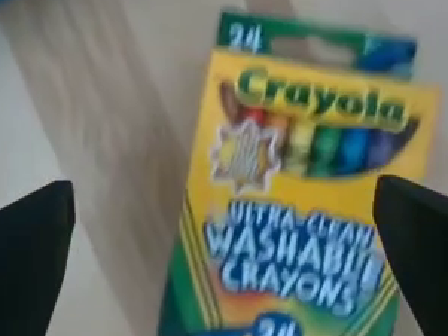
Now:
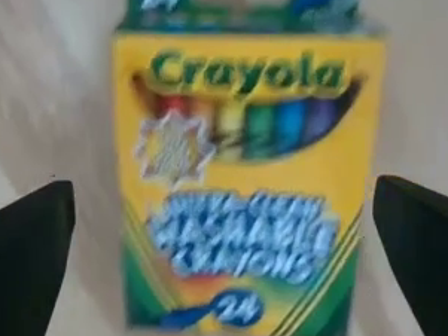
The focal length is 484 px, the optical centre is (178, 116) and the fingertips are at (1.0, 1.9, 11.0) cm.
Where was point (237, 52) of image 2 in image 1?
[314, 79]
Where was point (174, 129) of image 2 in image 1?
[250, 136]
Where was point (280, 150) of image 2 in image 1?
[341, 173]
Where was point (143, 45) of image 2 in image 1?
[234, 60]
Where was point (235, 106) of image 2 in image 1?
[307, 125]
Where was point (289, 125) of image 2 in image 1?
[352, 150]
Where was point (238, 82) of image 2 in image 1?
[313, 104]
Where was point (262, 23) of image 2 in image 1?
[334, 66]
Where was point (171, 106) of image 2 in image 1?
[250, 116]
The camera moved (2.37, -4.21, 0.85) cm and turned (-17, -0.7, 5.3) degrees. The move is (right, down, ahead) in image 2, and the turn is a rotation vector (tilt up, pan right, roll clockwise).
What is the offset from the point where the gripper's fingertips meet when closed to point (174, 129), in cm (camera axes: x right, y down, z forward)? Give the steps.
In image 1: (250, 136)
Lens distortion: small
Corrected for the turn = (250, 136) rotated by (17, 0.7, -5.3) degrees = (253, -18)
Parallax in y = -18 - 129 = -147 px
Pixels from centre = -18 - 116 = -134 px
Depth = (focal length × move down - pixels from centre × move ahead) / parallax = (484 × (-4.21) - (-134) × 0.85) / (-147) = (-2037.64 - (-113.9)) / (-147) = -1923.74 / (-147) = 13.1 cm
Right of the camera = (x - centre x) × depth / focal length = (174 - 178) × 13.1 / 484 = -0.1 cm
Down from the camera = (y - centre y) × depth / focal length = (129 - 116) × 13.1 / 484 = 0.4 cm
From the fingertips = (right, down, depth) - fingertips = (-0.1, 0.4, 13.1) - (1.0, 1.9, 11.0) = (-1.1, -1.5, 2.1) cm
Would closing now pinch that exact spot? no
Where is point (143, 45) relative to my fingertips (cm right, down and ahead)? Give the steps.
In image 1: (234, 60)
Lens distortion: small
Corrected for the turn = (234, 60) rotated by (17, 0.7, -5.3) degrees = (232, -101)
Parallax in y = -101 - 45 = -146 px
Pixels from centre = -101 - 116 = -217 px
Depth = (focal length × move down - pixels from centre × move ahead) / parallax = (484 × (-4.21) - (-217) × 0.85) / (-146) = (-2037.64 - (-184.45)) / (-146) = -1853.19 / (-146) = 12.7 cm
Right of the camera = (x - centre x) × depth / focal length = (143 - 178) × 12.7 / 484 = -0.9 cm
Down from the camera = (y - centre y) × depth / focal length = (45 - 116) × 12.7 / 484 = -1.9 cm
From the fingertips = (right, down, depth) - fingertips = (-0.9, -1.9, 12.7) - (1.0, 1.9, 11.0) = (-1.9, -3.8, 1.7) cm
Would closing now pinch that exact spot? no
